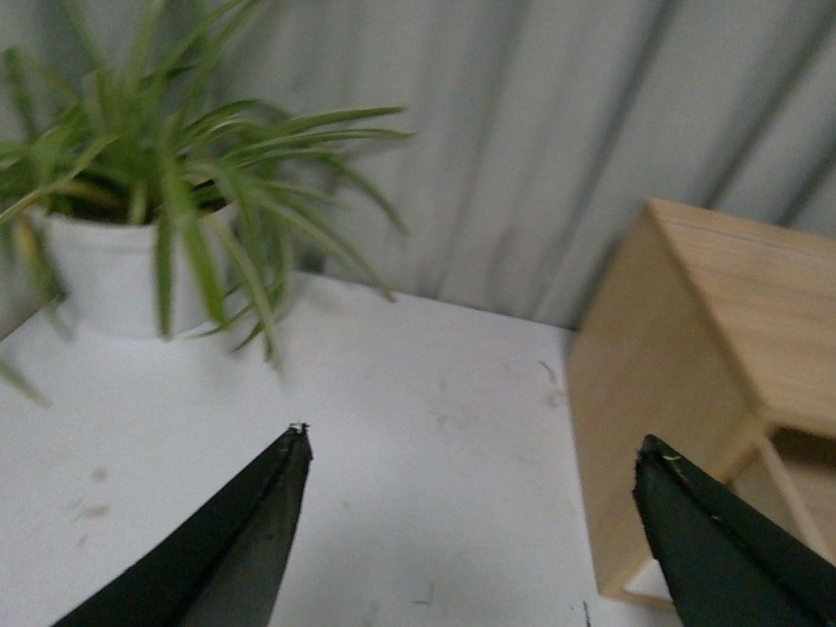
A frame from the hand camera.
**How far are the gripper fingertips from the potted plant (inches)?**
17.0

